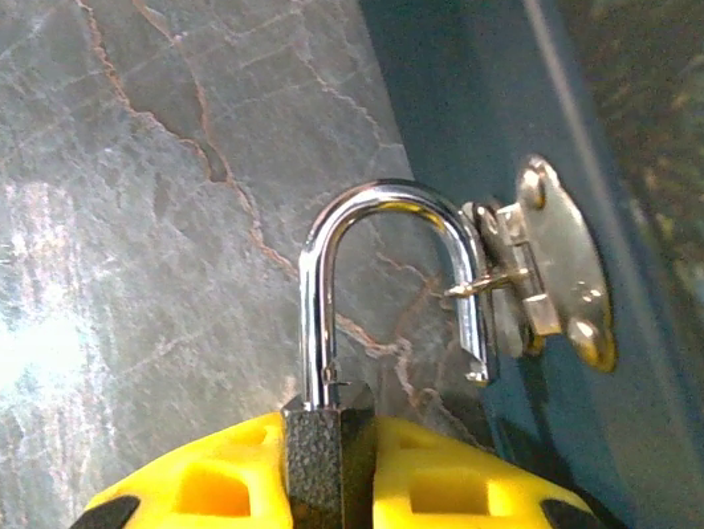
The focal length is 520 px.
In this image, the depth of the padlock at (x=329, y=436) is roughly 68 millimeters.
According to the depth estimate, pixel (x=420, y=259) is 117 millimeters from the camera.
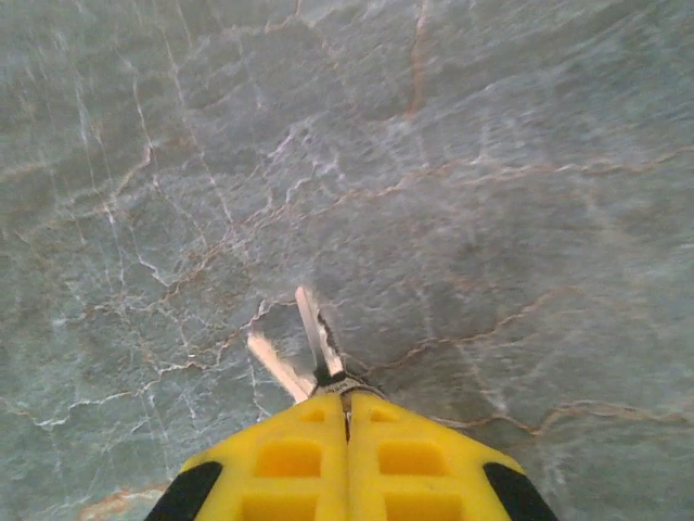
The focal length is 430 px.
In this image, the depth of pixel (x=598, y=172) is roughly 94 millimeters.
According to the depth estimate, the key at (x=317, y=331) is 110 millimeters from the camera.
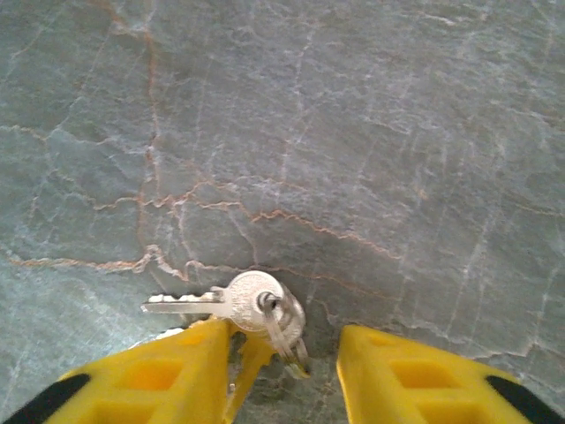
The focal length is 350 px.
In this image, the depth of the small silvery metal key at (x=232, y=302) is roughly 94 millimeters.
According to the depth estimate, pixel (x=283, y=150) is 97 millimeters from the camera.
